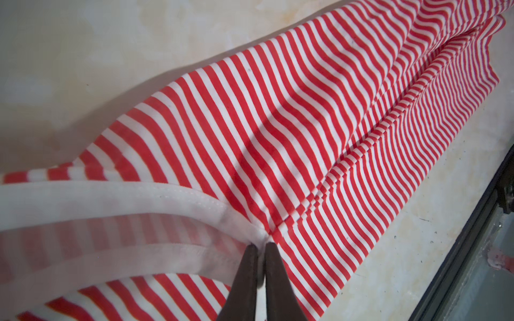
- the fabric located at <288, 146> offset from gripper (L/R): Right 2.0 centimeters.
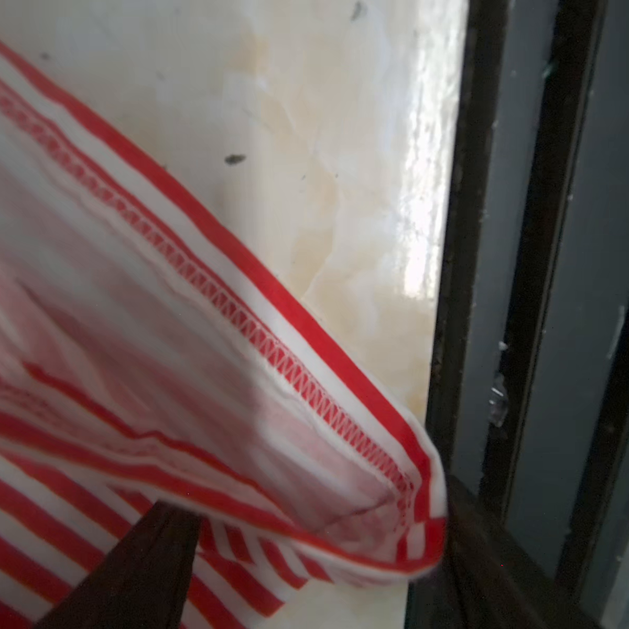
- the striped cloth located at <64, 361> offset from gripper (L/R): Left 5.5 centimeters.
